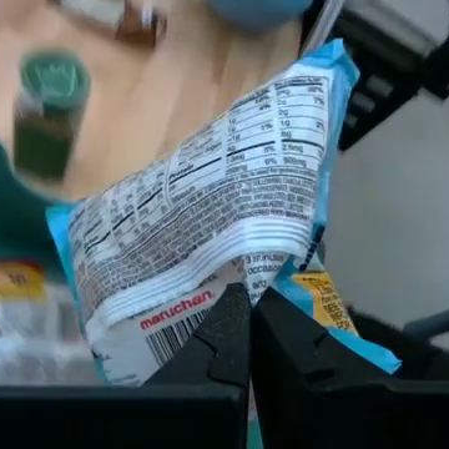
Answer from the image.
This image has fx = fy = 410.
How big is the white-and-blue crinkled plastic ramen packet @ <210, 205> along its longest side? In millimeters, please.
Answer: About 100 millimeters, I think.
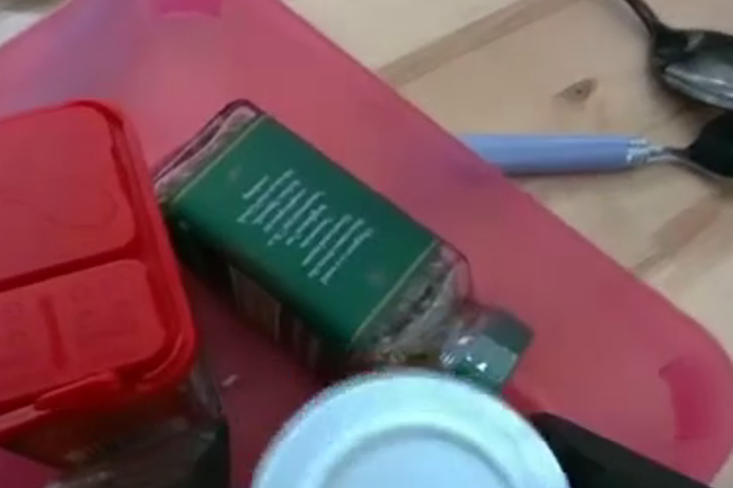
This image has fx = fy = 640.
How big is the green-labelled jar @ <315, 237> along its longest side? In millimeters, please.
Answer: About 105 millimeters, I think.
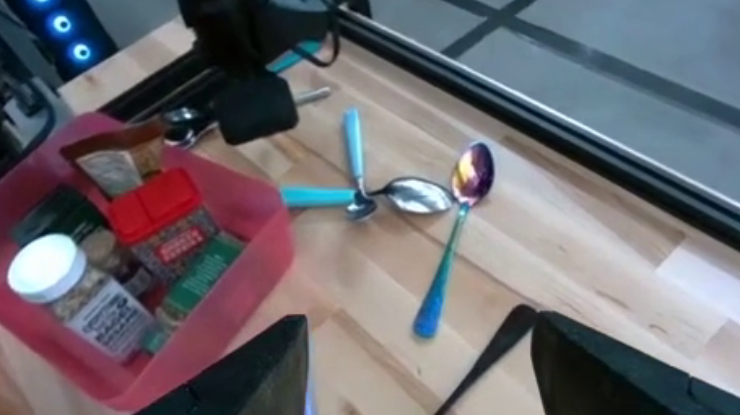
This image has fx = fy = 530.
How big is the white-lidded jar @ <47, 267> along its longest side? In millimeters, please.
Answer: About 105 millimeters, I think.
